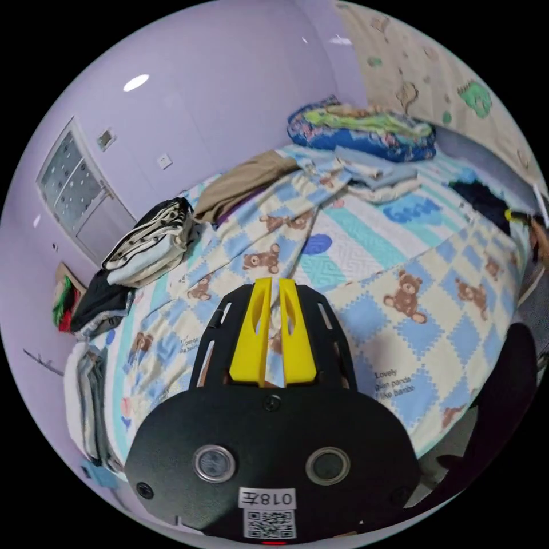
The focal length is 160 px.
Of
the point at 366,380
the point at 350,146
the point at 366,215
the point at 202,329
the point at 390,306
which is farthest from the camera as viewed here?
the point at 350,146

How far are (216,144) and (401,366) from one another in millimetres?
2495

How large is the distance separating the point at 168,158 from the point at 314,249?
2235mm

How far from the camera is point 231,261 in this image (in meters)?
0.602

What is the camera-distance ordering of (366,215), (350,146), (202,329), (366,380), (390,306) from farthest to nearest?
(350,146), (366,215), (202,329), (390,306), (366,380)

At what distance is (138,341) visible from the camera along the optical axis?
47.7 centimetres

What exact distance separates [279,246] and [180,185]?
6.906ft

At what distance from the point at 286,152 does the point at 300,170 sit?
127.4 cm

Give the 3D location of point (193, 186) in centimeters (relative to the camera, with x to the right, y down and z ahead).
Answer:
(-113.5, -128.4, 181.2)

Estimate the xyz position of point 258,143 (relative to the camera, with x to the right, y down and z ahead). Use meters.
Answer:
(-0.227, -1.802, 1.674)

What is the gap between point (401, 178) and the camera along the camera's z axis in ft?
2.012

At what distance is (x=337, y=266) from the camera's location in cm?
48.4

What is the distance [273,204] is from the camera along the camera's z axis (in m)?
0.651

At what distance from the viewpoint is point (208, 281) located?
1.917 feet

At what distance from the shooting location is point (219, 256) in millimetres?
622

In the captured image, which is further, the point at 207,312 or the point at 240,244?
the point at 240,244

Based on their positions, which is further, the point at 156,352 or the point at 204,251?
the point at 204,251

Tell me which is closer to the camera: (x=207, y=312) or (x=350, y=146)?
(x=207, y=312)

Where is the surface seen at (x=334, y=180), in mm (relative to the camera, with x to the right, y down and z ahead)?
(289, -485, 673)

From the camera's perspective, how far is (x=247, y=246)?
1.992 ft

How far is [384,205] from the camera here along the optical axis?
23.92 inches

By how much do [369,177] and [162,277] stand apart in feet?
3.743

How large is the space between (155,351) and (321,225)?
31.11 inches
